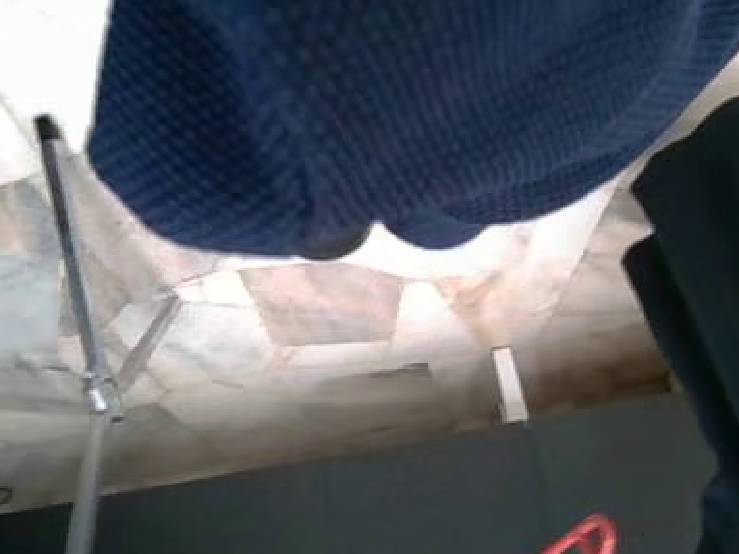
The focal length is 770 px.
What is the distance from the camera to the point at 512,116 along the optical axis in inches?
3.29

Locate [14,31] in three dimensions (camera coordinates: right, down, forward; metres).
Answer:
(-0.418, -0.288, 0.902)

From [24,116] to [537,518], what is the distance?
98.9cm

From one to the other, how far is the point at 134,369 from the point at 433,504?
0.561 metres

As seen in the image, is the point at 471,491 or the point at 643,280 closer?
the point at 643,280

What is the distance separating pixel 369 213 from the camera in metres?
0.083

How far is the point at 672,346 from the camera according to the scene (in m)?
0.953

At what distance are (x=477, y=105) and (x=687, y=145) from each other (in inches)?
38.89

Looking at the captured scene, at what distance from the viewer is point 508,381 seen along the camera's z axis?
60.82 inches

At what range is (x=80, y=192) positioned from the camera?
1.106 meters

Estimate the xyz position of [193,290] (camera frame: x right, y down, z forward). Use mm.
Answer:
(-304, 24, 1322)

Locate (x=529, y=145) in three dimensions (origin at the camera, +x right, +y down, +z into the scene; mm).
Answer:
(19, -15, 89)

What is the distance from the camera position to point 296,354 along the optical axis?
1523mm

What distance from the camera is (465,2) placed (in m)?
0.068

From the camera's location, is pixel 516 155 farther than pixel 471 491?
No

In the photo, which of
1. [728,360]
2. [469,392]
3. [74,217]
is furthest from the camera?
[469,392]

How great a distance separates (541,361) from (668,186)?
77.3 centimetres

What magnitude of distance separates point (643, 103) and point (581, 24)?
0.026 meters

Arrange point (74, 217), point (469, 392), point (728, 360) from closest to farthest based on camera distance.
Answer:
point (728, 360) < point (74, 217) < point (469, 392)

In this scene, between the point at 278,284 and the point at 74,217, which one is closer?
the point at 74,217

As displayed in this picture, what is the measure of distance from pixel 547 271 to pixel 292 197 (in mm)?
1382

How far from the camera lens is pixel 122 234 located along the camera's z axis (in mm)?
1188

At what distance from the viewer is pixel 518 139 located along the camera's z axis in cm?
8.7
